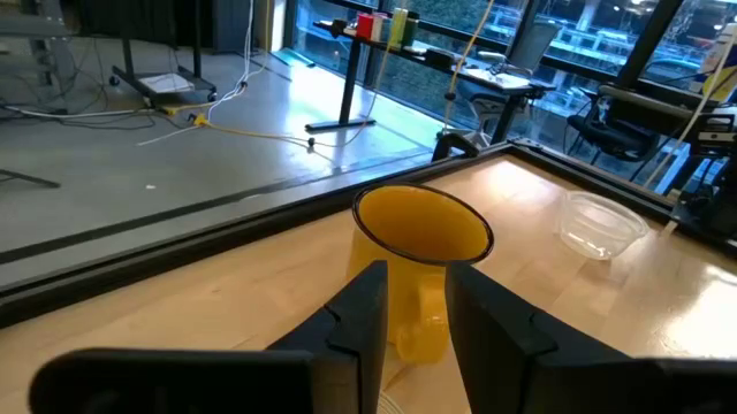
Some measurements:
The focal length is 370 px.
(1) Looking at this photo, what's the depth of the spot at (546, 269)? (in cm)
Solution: 44 cm.
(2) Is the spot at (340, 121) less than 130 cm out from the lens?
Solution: no
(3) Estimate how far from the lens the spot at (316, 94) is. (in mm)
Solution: 3456 mm from the camera.
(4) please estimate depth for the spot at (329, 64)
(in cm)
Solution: About 394 cm.
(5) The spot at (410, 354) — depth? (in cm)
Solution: The camera is 26 cm from the spot at (410, 354).
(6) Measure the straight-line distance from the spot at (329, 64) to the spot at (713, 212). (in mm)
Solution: Best guess: 3826 mm.
